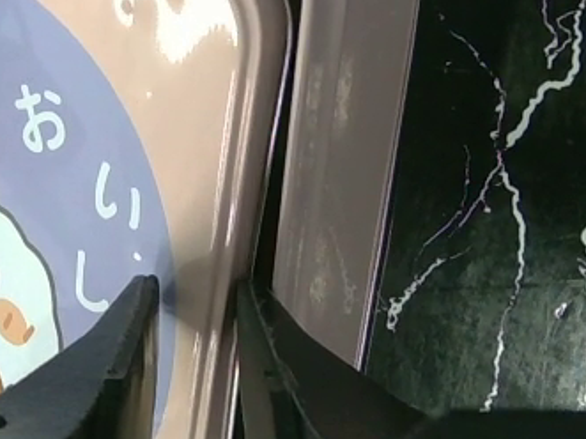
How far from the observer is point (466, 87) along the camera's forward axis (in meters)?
0.174

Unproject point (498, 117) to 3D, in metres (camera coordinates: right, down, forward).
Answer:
(0.048, -0.024, 0.172)

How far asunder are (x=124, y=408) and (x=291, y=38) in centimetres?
7.2

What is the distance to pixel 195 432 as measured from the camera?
0.155m

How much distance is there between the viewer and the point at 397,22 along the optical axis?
15.9cm

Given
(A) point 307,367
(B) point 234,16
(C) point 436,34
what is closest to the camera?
(A) point 307,367

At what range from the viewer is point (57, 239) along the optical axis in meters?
0.164

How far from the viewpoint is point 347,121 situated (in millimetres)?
149

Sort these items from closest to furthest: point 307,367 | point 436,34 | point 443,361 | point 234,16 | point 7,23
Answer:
point 307,367, point 234,16, point 7,23, point 436,34, point 443,361

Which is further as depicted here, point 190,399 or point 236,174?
point 190,399

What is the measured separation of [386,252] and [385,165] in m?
0.032

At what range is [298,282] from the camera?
153 millimetres

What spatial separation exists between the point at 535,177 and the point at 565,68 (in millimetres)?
26

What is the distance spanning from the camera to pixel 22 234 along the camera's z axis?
0.560 feet

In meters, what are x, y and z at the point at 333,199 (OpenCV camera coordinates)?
(0.009, -0.005, 0.154)

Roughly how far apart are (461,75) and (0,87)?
11.1cm

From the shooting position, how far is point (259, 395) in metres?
0.111

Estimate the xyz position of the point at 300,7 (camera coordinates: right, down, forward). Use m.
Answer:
(0.001, -0.039, 0.128)

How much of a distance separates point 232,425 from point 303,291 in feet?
0.118

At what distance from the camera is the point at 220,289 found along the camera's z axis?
0.140 metres

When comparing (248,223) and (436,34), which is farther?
(436,34)

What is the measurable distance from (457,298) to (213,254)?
80 millimetres

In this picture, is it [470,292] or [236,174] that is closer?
[236,174]
